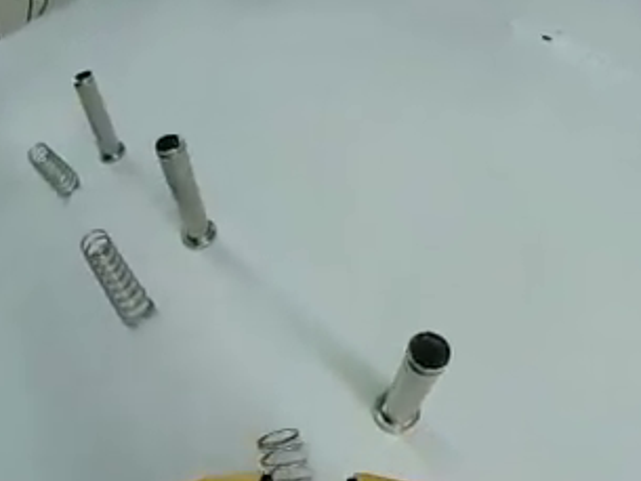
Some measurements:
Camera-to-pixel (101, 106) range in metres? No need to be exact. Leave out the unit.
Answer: 0.22
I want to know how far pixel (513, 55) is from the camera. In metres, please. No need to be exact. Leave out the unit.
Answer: 0.37
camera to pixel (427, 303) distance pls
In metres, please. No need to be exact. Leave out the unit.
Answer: 0.19
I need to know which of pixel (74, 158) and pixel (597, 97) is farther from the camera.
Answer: pixel (597, 97)
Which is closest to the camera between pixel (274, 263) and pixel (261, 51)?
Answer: pixel (274, 263)
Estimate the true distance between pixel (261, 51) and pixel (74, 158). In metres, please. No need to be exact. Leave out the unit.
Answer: 0.18
